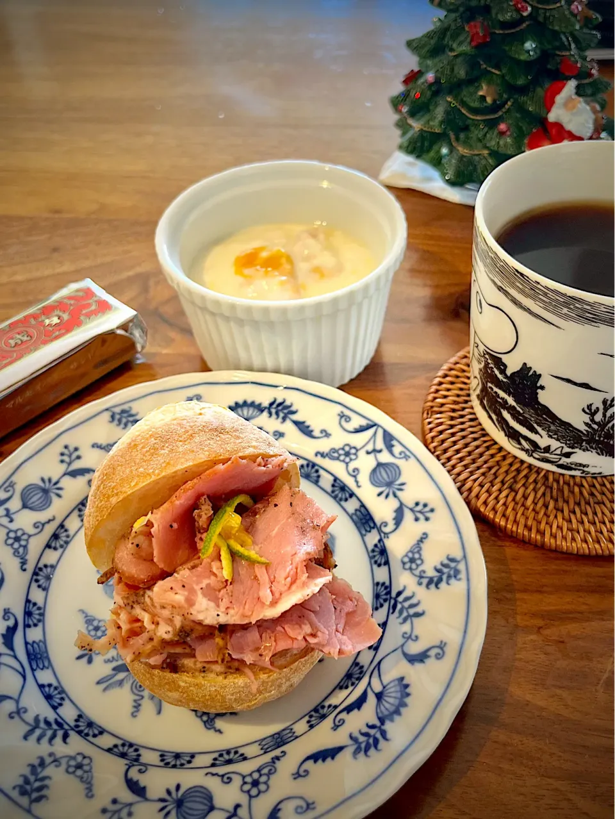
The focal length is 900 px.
(1) What's the minimum gripper opening that fits around the white ramekin at (293, 323)?
Solution: 3.5in
(2) When you look at this picture and think about how far things are from the camera, which would you say is nearer, the sandwich at (215, 563) or the creamy soup in ramekin at (282, 262)?
Solution: the sandwich
(3) For a 1.9in opening, is the sandwich at (215, 563) narrow enough?
Solution: nope
(4) What's the minimum gripper opening that fits around the crusty bread roll at (147, 489)?
Solution: 2.6in
(5) How long would a straight line from the creamy soup in ramekin at (282, 262) to the white ramekin at (293, 323) be?
Solution: 1.6in
(6) Before I go further, how long is the crusty bread roll at (147, 489)?
Solution: 3.6in
(7) Say which is more distant from the camera: the crusty bread roll at (147, 489) or the white ramekin at (293, 323).
Solution: the white ramekin
(8) From the sandwich at (215, 563), how far is the crusty bread roll at (147, 489)?
Solution: 1.2in
